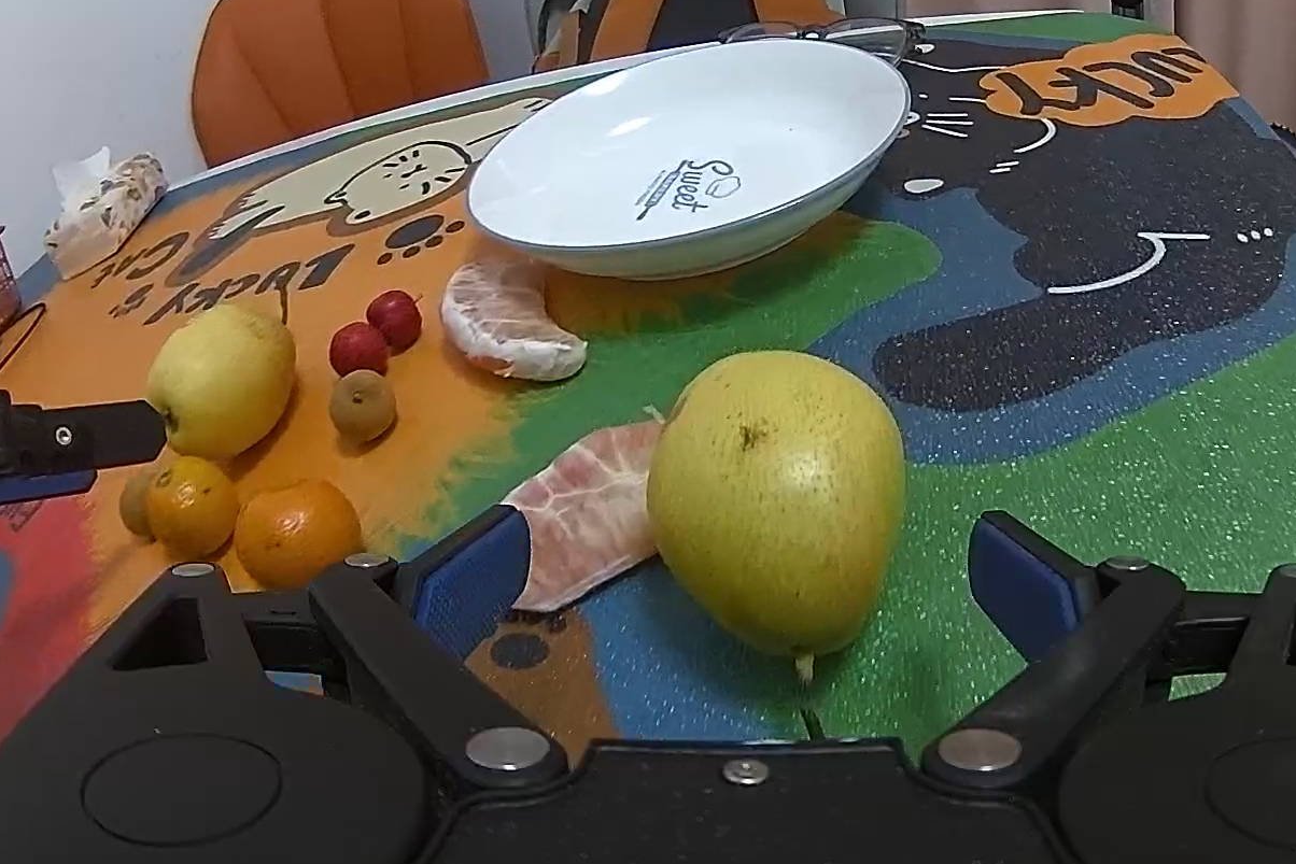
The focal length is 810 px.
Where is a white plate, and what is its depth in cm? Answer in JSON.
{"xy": [695, 160], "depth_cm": 40.2}
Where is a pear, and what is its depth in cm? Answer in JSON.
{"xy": [778, 477], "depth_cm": 16.6}
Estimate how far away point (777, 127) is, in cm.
40.3
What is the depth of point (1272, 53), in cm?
144.6
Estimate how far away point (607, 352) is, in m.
0.303
